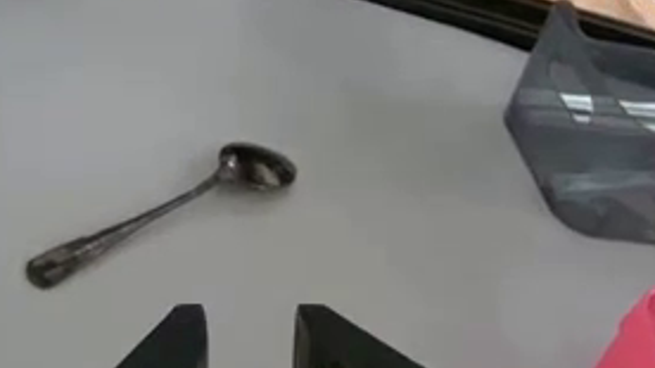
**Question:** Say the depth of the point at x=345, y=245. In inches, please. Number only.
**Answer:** 16.1

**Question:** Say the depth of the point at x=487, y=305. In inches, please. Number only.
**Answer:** 16.2

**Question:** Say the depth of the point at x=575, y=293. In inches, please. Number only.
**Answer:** 17.4

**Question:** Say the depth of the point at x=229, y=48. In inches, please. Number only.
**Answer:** 20.0

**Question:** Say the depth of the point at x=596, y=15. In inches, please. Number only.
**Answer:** 26.8

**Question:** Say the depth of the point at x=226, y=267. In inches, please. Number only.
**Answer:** 14.6

